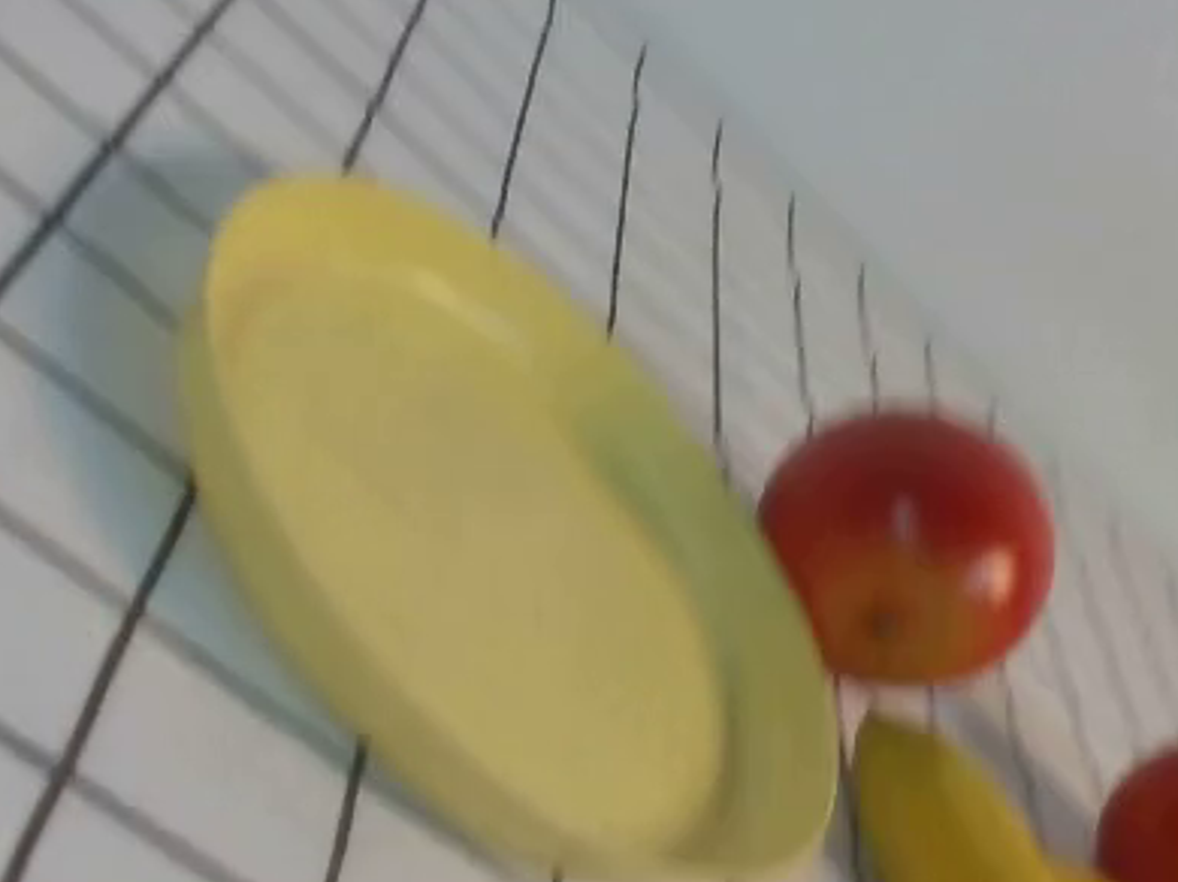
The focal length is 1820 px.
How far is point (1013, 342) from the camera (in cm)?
83.1
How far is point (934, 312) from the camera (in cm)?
82.1
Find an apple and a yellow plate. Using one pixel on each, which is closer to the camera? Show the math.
Apple: pixel (907, 527), depth ≈ 44.8 cm
Yellow plate: pixel (469, 521), depth ≈ 39.0 cm
Comparison: 39.0 < 44.8
Answer: yellow plate
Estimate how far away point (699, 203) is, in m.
0.667
